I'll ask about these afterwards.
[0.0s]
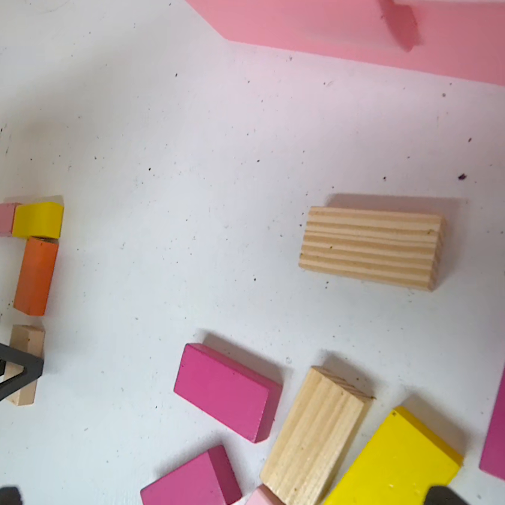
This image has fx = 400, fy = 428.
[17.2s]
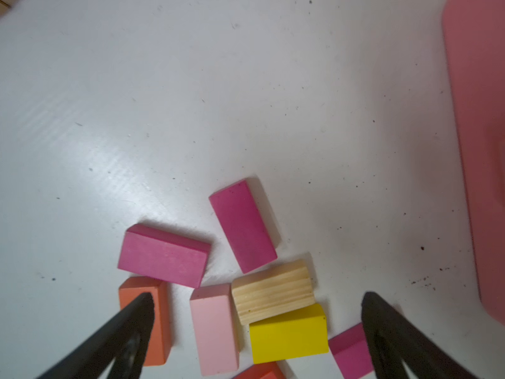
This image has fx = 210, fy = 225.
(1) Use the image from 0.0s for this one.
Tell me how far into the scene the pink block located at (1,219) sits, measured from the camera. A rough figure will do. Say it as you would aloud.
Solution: thirty-nine centimetres
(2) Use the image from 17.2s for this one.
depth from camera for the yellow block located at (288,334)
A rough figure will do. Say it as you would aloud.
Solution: seventeen centimetres
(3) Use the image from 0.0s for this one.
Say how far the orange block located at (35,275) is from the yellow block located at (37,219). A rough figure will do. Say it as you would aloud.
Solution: five centimetres
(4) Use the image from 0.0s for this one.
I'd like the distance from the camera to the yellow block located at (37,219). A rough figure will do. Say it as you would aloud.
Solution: thirty-five centimetres
